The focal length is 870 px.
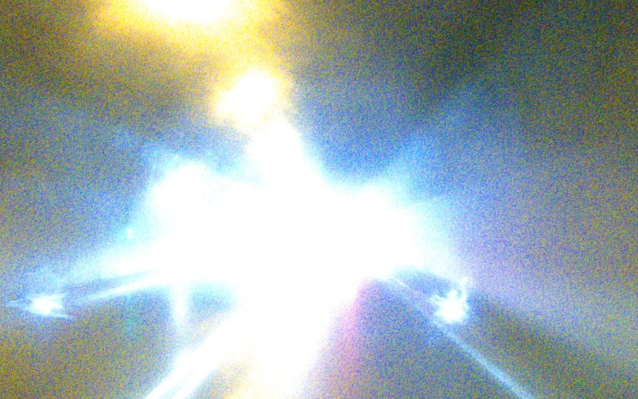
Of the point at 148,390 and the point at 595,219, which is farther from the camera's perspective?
the point at 595,219

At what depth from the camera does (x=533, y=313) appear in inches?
574

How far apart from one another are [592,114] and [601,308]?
256 cm

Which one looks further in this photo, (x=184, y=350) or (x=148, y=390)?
(x=184, y=350)

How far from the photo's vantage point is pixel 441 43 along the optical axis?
16667 mm

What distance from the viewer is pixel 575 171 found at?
12569 mm

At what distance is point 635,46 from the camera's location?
983cm

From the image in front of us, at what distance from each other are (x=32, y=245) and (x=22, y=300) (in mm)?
2180

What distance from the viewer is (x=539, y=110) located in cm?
1466

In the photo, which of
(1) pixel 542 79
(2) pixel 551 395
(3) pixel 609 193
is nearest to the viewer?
(2) pixel 551 395

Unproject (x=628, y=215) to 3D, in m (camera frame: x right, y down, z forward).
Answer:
(3.85, 0.18, 10.70)

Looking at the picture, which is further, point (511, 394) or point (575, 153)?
point (575, 153)

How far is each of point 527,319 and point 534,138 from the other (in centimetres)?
305

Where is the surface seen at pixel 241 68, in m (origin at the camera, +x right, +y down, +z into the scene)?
(-1.60, -2.59, 18.13)

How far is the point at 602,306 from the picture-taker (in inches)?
434

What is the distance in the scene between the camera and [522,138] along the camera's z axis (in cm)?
1543

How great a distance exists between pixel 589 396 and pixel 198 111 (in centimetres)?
1898

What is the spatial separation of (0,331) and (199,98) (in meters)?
12.8

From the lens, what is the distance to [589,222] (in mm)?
11948

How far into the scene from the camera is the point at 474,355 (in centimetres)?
1143

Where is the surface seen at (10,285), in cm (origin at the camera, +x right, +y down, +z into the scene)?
(-641, 170, 1827)

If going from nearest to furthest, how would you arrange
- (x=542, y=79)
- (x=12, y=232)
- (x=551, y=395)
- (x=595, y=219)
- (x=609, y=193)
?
1. (x=551, y=395)
2. (x=609, y=193)
3. (x=595, y=219)
4. (x=542, y=79)
5. (x=12, y=232)

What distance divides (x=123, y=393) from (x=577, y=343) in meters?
6.29
